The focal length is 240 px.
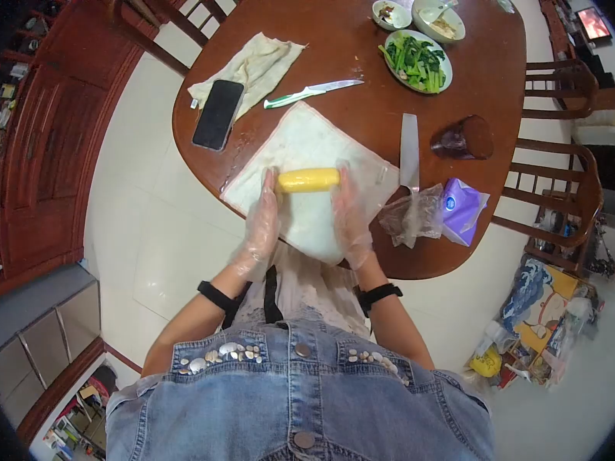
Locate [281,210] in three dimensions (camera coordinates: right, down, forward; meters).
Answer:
(-0.051, -0.039, 0.455)

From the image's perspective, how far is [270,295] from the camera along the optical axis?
44.4cm

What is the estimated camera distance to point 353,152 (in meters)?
0.446

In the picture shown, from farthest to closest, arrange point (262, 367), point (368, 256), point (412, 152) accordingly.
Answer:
point (412, 152) → point (368, 256) → point (262, 367)

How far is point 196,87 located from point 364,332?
0.589m

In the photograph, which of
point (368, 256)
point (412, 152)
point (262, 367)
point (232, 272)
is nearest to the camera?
point (262, 367)

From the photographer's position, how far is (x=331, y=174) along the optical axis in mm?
425

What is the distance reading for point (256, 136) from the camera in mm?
433

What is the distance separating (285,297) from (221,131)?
0.349 m

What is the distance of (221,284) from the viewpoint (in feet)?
1.134

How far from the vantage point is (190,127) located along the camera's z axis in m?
0.422

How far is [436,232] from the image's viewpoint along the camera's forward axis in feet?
1.412

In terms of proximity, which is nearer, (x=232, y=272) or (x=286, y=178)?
(x=232, y=272)

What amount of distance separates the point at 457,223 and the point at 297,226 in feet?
1.092

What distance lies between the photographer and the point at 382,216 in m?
0.474

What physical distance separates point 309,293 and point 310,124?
0.332 meters

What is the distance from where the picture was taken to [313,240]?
1.564 ft

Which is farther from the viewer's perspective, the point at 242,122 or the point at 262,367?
the point at 242,122

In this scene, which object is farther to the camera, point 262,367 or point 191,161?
point 191,161

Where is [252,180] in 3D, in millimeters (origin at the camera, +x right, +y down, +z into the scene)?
(-108, -99, 450)

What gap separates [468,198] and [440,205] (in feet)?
0.241

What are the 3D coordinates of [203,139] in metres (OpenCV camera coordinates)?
(-0.213, -0.184, 0.422)

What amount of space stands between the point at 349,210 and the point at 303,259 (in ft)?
0.815
